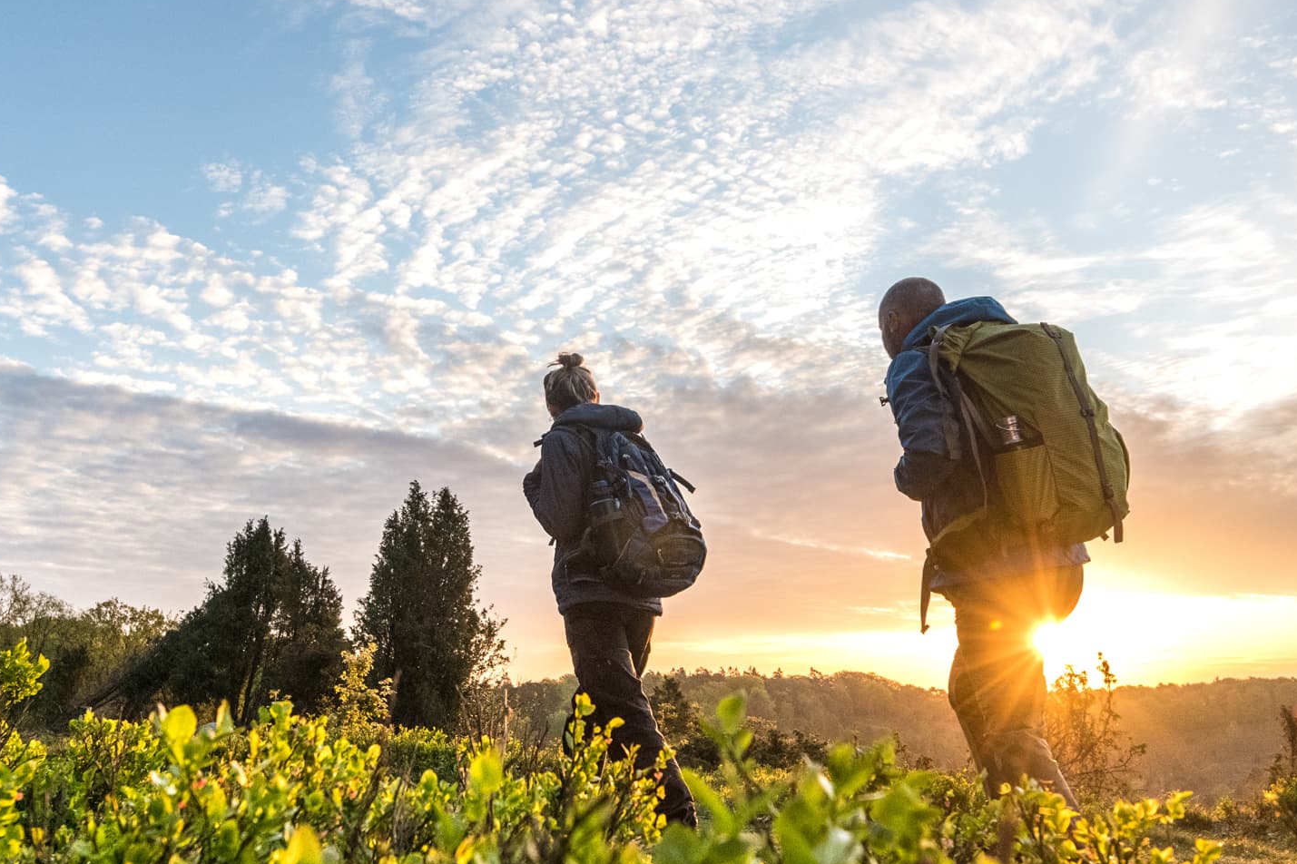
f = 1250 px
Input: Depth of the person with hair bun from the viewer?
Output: ~434 cm.
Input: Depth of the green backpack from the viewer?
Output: ~368 cm.
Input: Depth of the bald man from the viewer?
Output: ~383 cm.
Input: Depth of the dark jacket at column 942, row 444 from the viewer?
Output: ~372 cm.
